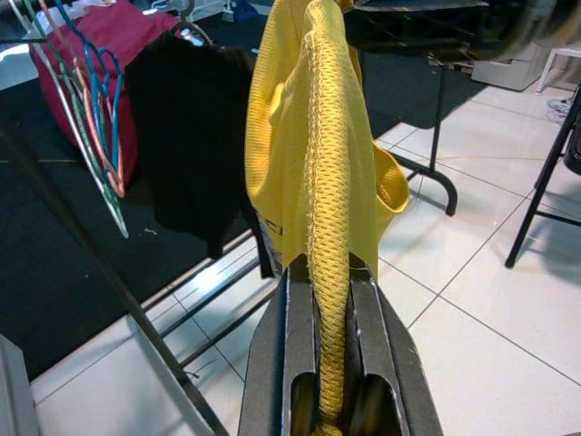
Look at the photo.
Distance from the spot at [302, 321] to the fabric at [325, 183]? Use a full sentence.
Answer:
The real-world distance between the fabric at [325, 183] and the spot at [302, 321] is approximately 0.031 m.
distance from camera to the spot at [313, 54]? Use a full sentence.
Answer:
The spot at [313, 54] lies at roughly 0.105 m from the camera.
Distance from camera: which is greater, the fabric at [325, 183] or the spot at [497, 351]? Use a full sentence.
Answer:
Of the fabric at [325, 183] and the spot at [497, 351], the camera is farther from the spot at [497, 351].
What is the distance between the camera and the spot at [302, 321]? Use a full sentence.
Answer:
The picture puts the spot at [302, 321] at a depth of 0.072 m.
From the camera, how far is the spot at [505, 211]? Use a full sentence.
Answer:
Seen from the camera, the spot at [505, 211] lies at a depth of 1.235 m.
